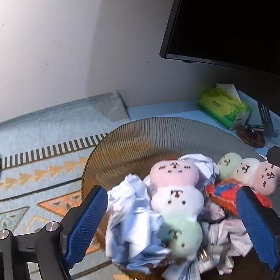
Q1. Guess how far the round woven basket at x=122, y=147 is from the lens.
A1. 27.1cm.

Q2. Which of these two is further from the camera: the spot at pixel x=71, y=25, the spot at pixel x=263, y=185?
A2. That would be the spot at pixel x=71, y=25.

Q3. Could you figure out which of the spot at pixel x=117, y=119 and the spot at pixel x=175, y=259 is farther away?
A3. The spot at pixel x=117, y=119 sits farther back.

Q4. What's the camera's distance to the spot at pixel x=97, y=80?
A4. I'd estimate 37.6cm.

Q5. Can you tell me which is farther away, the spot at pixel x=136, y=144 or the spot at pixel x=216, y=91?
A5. The spot at pixel x=216, y=91 is the more distant one.

